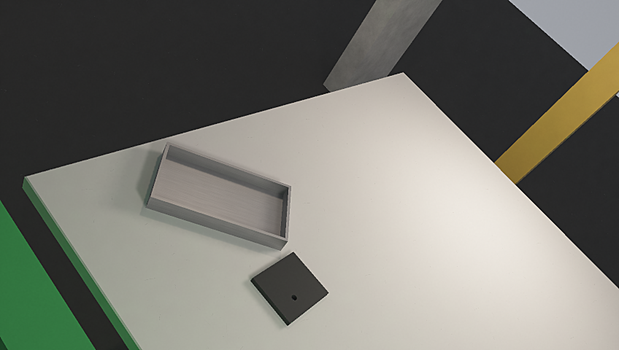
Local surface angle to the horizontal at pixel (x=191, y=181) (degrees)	0
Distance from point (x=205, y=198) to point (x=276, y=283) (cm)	19
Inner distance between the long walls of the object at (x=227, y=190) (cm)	12
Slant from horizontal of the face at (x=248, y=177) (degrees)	89
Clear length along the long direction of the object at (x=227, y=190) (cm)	22
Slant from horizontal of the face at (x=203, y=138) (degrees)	0
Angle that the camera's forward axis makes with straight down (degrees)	50
